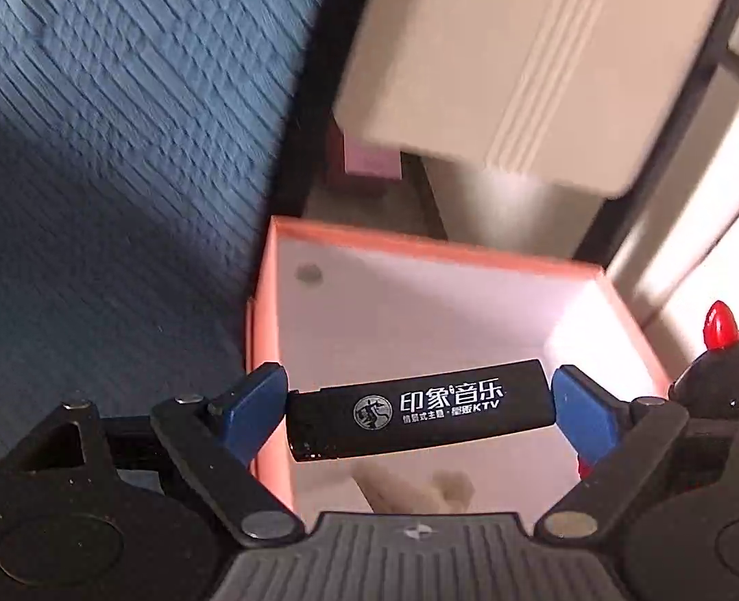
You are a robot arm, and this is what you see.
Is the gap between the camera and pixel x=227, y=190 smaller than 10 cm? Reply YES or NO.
NO
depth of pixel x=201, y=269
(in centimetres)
39.6 cm
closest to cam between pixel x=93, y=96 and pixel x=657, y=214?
pixel x=93, y=96
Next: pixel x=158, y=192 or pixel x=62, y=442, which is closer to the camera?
pixel x=62, y=442
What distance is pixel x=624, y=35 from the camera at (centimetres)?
32.7 cm
